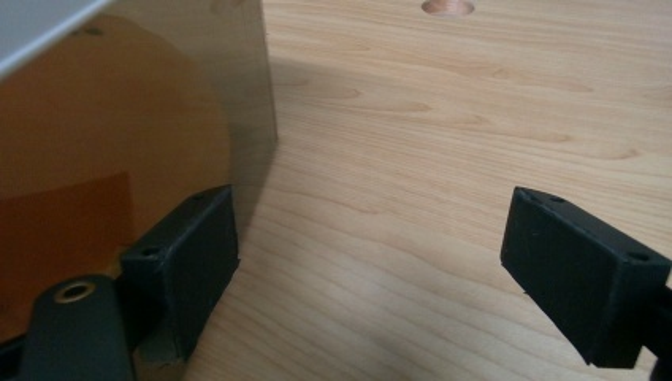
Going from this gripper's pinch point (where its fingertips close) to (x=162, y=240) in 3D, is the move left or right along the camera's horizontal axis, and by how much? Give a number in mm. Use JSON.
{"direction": "left", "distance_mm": 43}

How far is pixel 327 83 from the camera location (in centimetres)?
25.5

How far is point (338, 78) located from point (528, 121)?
0.133 meters

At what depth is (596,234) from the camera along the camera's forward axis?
70 millimetres

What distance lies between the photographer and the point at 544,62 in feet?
0.840

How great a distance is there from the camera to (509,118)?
0.217m

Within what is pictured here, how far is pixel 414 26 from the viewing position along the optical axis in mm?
308

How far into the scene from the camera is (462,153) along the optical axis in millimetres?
199

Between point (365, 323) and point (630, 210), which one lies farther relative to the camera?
point (630, 210)

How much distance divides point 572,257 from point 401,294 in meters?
0.082

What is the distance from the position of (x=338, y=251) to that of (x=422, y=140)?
91 mm

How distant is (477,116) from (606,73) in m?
0.109

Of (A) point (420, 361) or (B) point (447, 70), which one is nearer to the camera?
(A) point (420, 361)

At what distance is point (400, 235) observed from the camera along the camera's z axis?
16.5 centimetres

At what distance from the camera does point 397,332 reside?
13.6cm

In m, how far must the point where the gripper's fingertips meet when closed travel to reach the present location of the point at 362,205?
0.067

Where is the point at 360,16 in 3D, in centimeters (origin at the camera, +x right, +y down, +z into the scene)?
(2.4, -16.5, 32.7)

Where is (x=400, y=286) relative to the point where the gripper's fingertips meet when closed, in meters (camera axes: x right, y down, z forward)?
(0.019, 0.035, 0.036)

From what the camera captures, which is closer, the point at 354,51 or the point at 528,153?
the point at 528,153

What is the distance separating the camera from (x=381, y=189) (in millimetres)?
185

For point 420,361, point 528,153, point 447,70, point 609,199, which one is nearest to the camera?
point 420,361

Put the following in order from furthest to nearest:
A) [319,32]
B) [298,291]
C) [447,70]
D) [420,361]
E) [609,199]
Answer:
[319,32] → [447,70] → [609,199] → [298,291] → [420,361]

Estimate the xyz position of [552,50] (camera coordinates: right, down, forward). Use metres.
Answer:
(0.170, -0.110, 0.268)

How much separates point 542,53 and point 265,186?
0.237 m

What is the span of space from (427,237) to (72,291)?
0.449 ft

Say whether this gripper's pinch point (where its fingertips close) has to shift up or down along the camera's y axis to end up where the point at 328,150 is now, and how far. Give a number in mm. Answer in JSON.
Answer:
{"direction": "up", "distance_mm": 31}

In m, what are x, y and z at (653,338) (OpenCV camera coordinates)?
(0.058, 0.027, 0.063)
